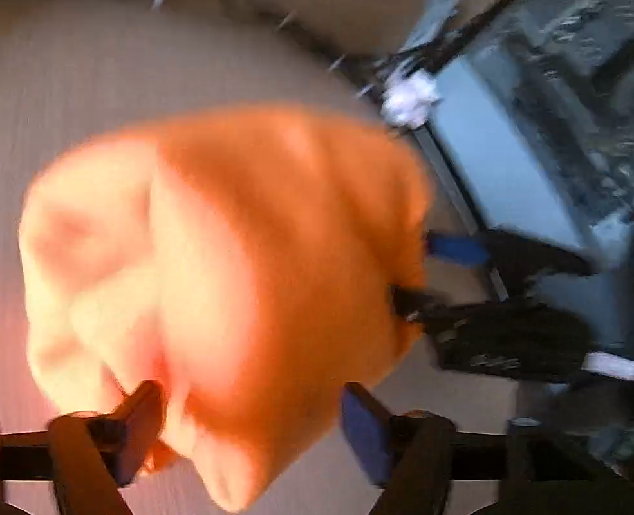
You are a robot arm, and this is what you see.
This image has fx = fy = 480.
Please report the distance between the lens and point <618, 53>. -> Roughly 0.420 m
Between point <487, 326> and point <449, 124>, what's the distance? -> Roughly 0.422 m
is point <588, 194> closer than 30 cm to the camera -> No
